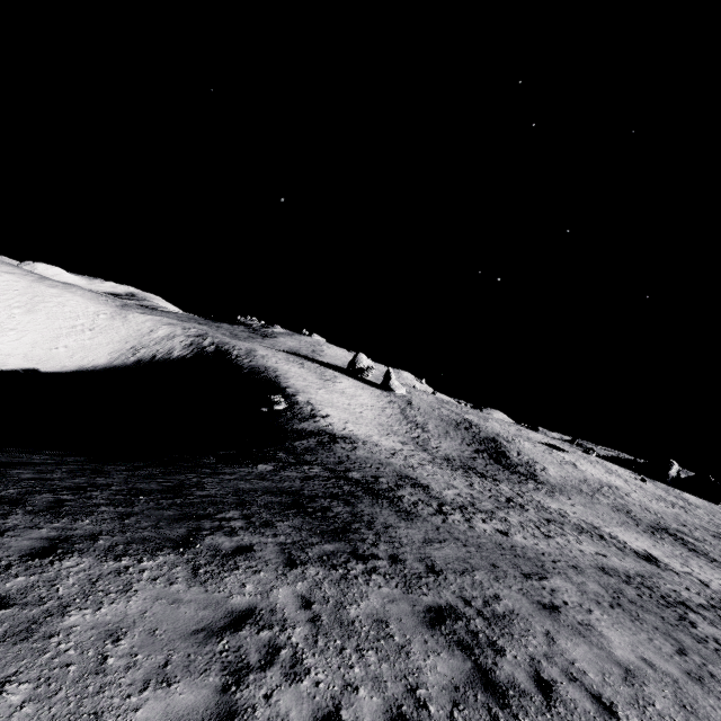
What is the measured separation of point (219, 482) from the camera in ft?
43.7

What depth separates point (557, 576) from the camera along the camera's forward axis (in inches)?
500

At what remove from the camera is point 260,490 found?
13523 mm

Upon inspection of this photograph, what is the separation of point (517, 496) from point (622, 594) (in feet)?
83.0

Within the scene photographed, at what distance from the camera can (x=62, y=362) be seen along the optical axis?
65.1 meters

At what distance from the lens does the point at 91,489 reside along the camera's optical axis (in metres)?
9.16

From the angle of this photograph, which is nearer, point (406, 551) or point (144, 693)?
point (144, 693)

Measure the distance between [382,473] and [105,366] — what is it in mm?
64660

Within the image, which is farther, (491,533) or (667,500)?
(667,500)

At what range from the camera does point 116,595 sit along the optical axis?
5008 millimetres

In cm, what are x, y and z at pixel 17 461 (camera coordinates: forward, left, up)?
(1041, 991, -291)

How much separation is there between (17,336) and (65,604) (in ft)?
276

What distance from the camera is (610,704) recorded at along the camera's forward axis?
5.99 metres

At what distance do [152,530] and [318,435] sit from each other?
3054cm

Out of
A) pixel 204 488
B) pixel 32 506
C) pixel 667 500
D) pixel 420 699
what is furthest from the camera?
pixel 667 500

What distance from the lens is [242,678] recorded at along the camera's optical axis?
14.1ft

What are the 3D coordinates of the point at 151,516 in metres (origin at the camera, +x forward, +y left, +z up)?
(8.16, 4.73, -3.53)

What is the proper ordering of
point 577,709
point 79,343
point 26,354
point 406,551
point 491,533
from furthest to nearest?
1. point 79,343
2. point 26,354
3. point 491,533
4. point 406,551
5. point 577,709

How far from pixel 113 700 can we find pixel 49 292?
9634cm

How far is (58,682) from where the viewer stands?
11.8 ft

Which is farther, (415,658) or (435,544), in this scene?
(435,544)

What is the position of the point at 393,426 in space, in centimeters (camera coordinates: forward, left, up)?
(6769, -624, -1237)

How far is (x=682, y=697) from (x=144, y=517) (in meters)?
11.4
